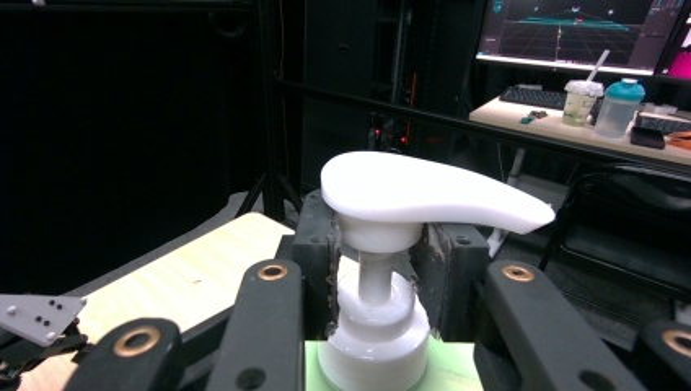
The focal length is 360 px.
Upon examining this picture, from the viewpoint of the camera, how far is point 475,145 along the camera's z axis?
206.6 centimetres

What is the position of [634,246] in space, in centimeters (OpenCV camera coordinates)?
(90.0, 16.1, 109.0)

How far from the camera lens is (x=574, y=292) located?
1527mm

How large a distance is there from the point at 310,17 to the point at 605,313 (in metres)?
1.704

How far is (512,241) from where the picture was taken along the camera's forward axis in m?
1.824

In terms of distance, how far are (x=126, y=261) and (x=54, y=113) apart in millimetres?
611

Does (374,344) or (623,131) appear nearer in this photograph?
(374,344)

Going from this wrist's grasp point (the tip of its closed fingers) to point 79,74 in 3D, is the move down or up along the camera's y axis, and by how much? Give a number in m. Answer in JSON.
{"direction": "up", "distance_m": 0.370}

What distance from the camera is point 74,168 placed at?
112.3 cm

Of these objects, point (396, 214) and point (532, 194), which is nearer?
point (396, 214)

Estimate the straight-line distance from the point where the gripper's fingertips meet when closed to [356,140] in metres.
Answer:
1.652

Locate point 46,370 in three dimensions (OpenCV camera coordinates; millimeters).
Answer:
(-385, 227, 454)

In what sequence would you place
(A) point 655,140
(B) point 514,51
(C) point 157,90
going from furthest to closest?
(B) point 514,51 > (C) point 157,90 > (A) point 655,140

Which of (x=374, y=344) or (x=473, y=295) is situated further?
(x=374, y=344)

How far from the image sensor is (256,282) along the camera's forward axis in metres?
0.067

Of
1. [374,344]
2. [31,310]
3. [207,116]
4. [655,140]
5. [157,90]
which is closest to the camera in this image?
[374,344]

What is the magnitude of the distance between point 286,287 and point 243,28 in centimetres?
159.5

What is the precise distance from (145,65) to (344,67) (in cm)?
80.0

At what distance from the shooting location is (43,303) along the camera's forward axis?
0.315 meters

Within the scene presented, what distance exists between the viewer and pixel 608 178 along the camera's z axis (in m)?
1.027

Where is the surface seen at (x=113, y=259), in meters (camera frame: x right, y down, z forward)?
(-0.875, 0.246, 1.330)

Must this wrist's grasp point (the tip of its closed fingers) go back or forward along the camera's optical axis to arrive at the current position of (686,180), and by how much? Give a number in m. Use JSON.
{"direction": "forward", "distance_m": 0.667}

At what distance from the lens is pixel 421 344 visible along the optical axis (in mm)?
99

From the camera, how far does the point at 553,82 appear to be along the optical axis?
144.1cm

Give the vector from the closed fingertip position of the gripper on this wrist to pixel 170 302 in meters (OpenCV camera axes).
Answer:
(-0.293, 0.168, 0.462)

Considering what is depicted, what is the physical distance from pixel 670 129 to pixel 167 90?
5.482 ft

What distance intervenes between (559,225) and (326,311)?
4.282 feet
